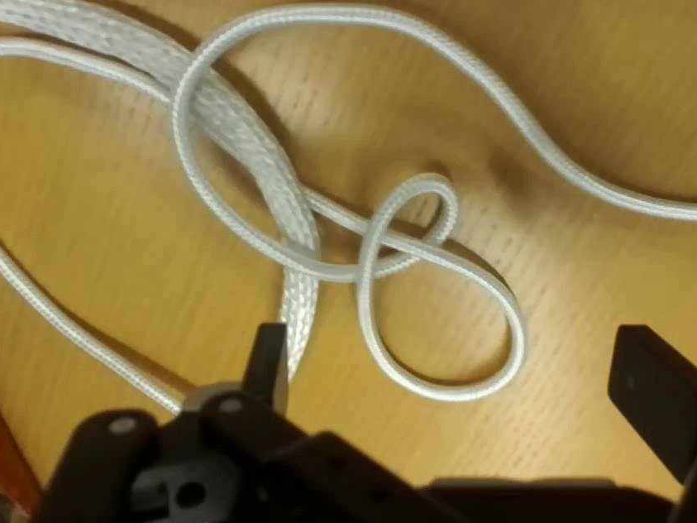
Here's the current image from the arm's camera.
1. From the viewpoint of this shot, is the table located at x=649, y=59 under 0.1 metres away? Reply YES or NO.
NO.
2. From the viewpoint of this shot, is pixel x=475, y=230 under 0.4 metres away? Reply YES or NO.
YES.
3. From the viewpoint of this shot, is pixel x=349, y=2 under 0.08 metres away? Reply YES or NO.
NO.
4. From the viewpoint of this shot, is pixel x=74, y=38 under 0.1 metres away? Reply YES or NO.
NO.
5. From the viewpoint of this shot, is pixel x=232, y=418 under 0.3 metres away? Reply YES or NO.
YES.
